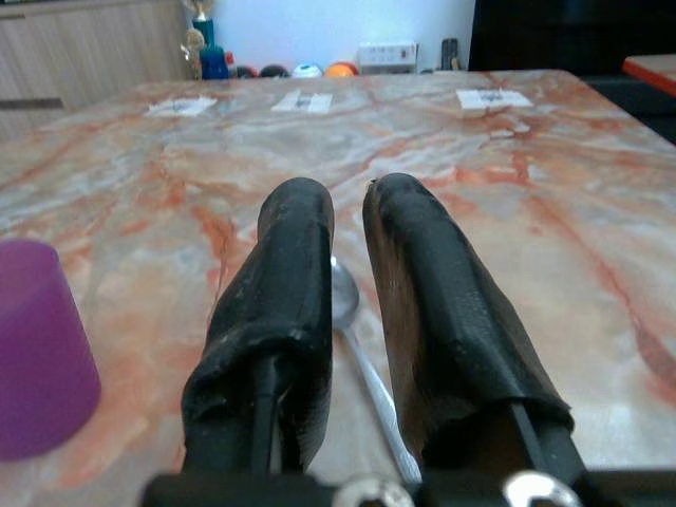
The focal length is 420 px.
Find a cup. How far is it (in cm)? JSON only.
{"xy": [37, 338], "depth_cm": 17.6}
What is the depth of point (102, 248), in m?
0.356
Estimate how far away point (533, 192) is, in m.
0.399
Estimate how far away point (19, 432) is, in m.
0.186
